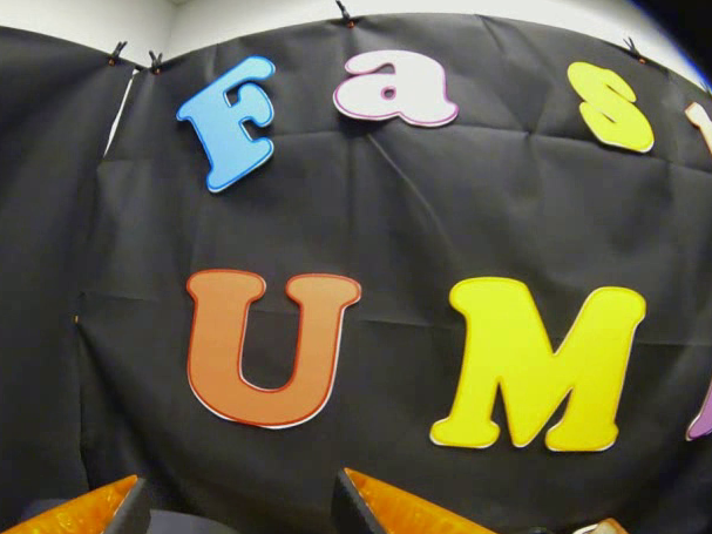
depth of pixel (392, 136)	61.0 centimeters
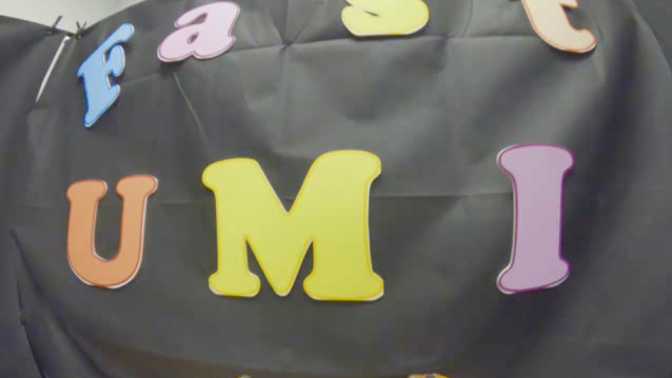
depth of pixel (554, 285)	52.3 centimeters
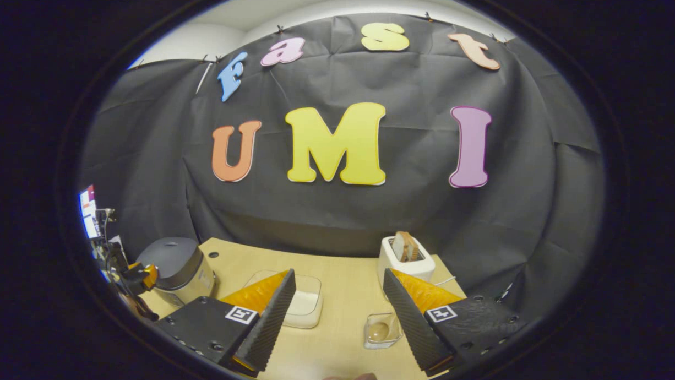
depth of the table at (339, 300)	43.2 centimeters
